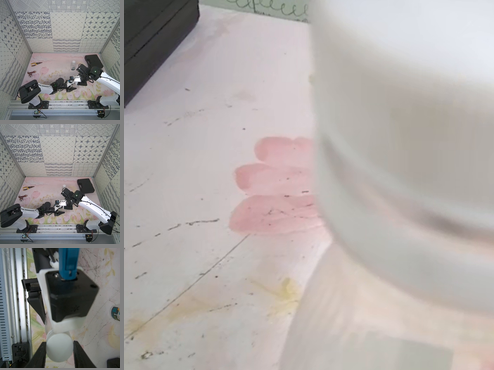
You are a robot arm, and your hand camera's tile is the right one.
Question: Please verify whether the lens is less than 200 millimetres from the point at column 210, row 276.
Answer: no

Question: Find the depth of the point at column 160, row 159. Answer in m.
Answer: 0.377 metres

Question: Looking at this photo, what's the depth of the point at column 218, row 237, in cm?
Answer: 31.6 centimetres

